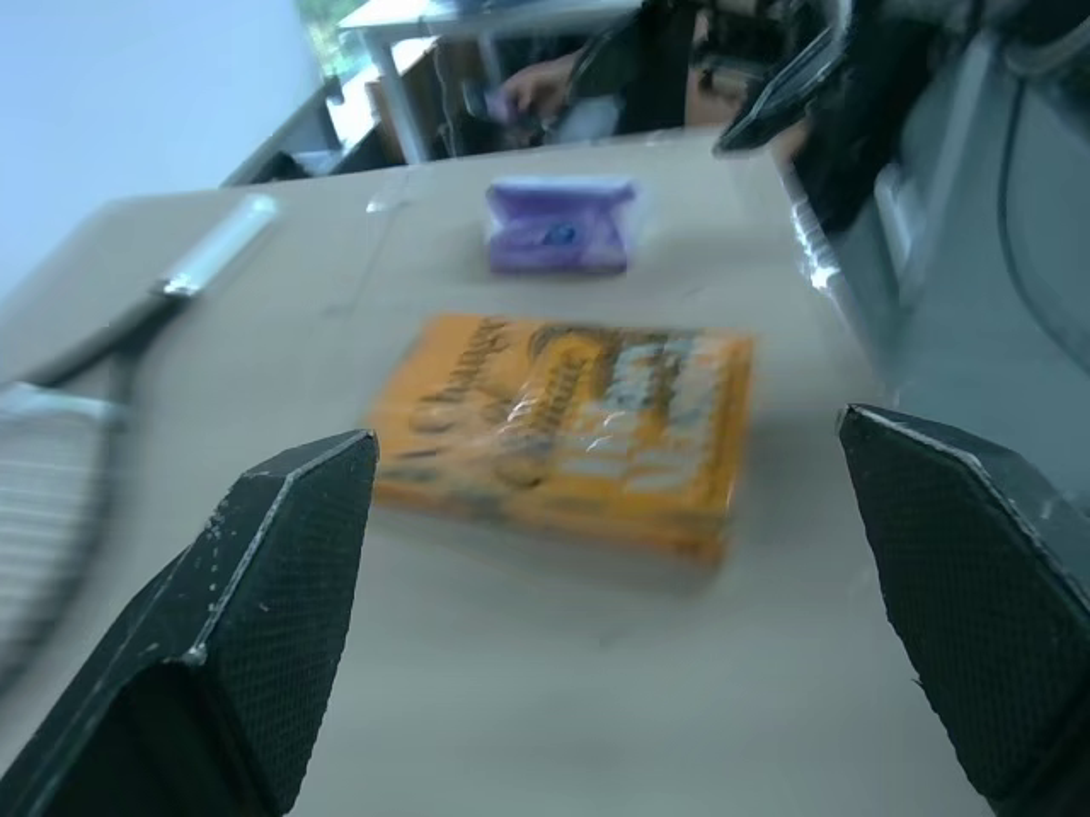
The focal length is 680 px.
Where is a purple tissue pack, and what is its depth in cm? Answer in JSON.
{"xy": [554, 222], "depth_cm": 54.6}
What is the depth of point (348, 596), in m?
0.087
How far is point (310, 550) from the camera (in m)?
0.075
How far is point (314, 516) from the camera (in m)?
0.076
